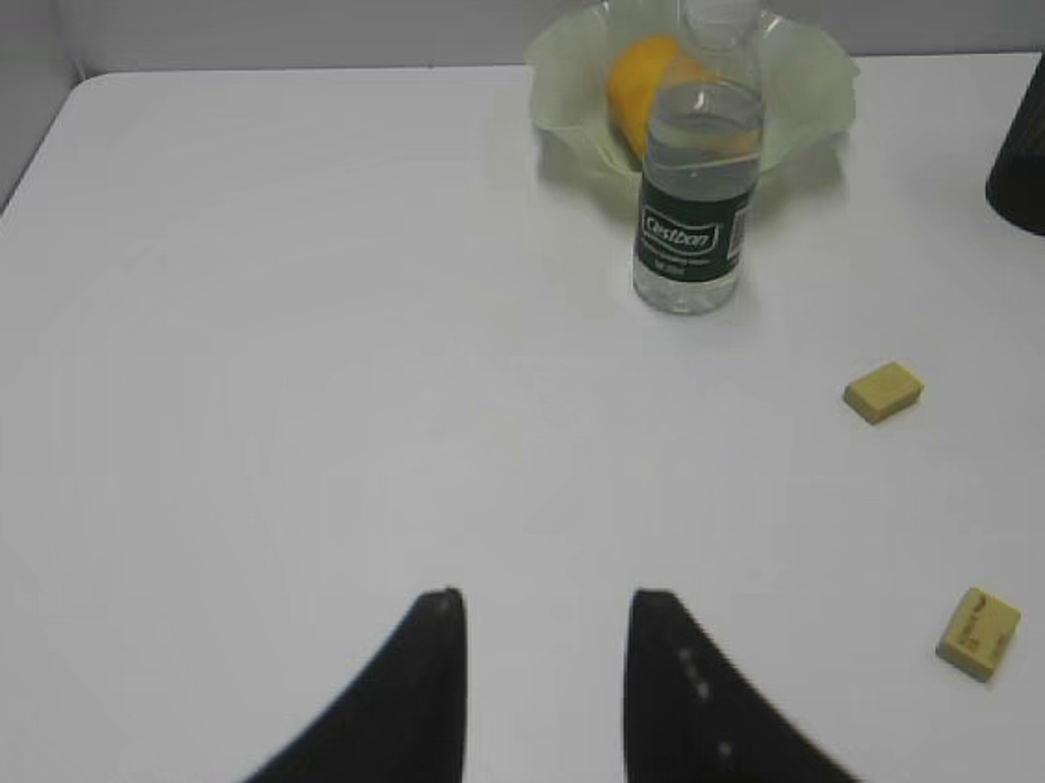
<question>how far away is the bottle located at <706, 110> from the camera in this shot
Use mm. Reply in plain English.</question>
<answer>The depth of the bottle located at <706, 110> is 427 mm.</answer>
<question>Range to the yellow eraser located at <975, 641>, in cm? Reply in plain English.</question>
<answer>Seen from the camera, the yellow eraser located at <975, 641> lies at a depth of 36.5 cm.</answer>
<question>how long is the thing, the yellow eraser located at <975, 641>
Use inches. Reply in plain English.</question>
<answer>The actual length of the yellow eraser located at <975, 641> is close to 1.3 in.</answer>
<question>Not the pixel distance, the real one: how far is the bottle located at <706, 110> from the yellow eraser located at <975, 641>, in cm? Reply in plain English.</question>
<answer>Going straight from the bottle located at <706, 110> to the yellow eraser located at <975, 641> covers 25.7 cm.</answer>
